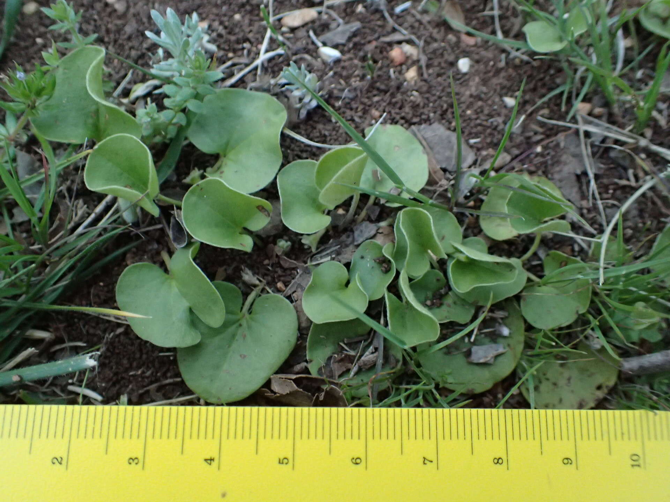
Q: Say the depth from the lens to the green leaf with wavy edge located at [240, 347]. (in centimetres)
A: 8.3 cm
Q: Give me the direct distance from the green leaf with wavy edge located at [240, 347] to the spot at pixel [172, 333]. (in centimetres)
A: 0.9 cm
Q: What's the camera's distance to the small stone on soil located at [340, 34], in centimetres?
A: 9.4 cm
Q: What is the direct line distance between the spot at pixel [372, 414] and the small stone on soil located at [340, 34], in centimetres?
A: 5.8 cm
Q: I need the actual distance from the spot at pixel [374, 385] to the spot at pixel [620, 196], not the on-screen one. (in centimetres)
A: 4.7 cm
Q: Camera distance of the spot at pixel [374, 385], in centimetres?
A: 8.2 cm
